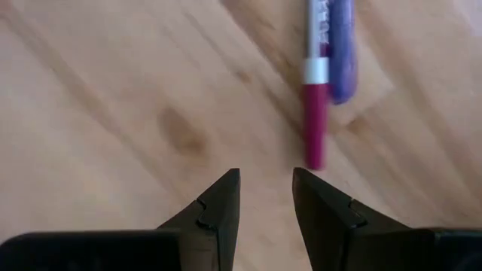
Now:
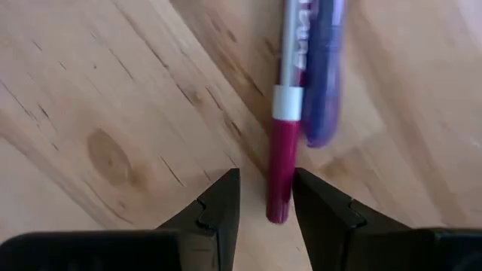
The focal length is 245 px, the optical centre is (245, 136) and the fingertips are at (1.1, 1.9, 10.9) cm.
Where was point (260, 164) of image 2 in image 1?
[296, 124]
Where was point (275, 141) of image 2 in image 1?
[308, 100]
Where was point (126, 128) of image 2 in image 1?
[189, 104]
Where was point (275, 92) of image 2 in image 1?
[304, 64]
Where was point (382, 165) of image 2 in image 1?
[397, 120]
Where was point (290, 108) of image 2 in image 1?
[317, 74]
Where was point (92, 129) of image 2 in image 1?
[162, 106]
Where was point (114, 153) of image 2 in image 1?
[179, 126]
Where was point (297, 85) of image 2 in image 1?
[323, 55]
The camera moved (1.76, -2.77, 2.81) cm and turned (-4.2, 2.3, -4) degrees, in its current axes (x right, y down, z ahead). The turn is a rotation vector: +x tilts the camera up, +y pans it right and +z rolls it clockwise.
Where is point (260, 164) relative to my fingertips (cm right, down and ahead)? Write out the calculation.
Match in image 1: (296, 124)
Lens distortion: small
With the camera's turn undone = (296, 124) rotated by (4.2, -2.3, 4) degrees = (287, 109)
Shift in y = 109 - 164 = -55 px
Pixels from centre = 109 - 136 = -27 px
Depth = (focal length * move down - pixels from centre * move ahead) / shift = (245 * (-2.77) - (-27) * 2.81) / (-55) = (-678.65 - (-75.87)) / (-55) = -602.78 / (-55) = 11.0 cm
Right of the camera = (x - centre x) * depth / focal length = (260 - 245) * 11.0 / 245 = 0.7 cm
Down from the camera = (y - centre y) * depth / focal length = (164 - 136) * 11.0 / 245 = 1.3 cm
Offset = (right, down, depth) - fingertips = (0.7, 1.3, 11.0) - (1.1, 1.9, 10.9) = (-0.4, -0.6, 0.1) cm
Between the fingers? yes
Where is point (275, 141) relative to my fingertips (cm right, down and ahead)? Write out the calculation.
Match in image 1: (308, 100)
Lens distortion: small
With the camera's turn undone = (308, 100) rotated by (4.2, -2.3, 4) degrees = (301, 86)
Shift in y = 86 - 141 = -55 px
Pixels from centre = 86 - 136 = -50 px
Depth = (focal length * move down - pixels from centre * move ahead) / shift = (245 * (-2.77) - (-50) * 2.81) / (-55) = (-678.65 - (-140.5)) / (-55) = -538.15 / (-55) = 9.8 cm
Right of the camera = (x - centre x) * depth / focal length = (275 - 245) * 9.8 / 245 = 1.2 cm
Down from the camera = (y - centre y) * depth / focal length = (141 - 136) * 9.8 / 245 = 0.2 cm
Offset = (right, down, depth) - fingertips = (1.2, 0.2, 9.8) - (1.1, 1.9, 10.9) = (0.1, -1.7, -1.1) cm
Between the fingers? no
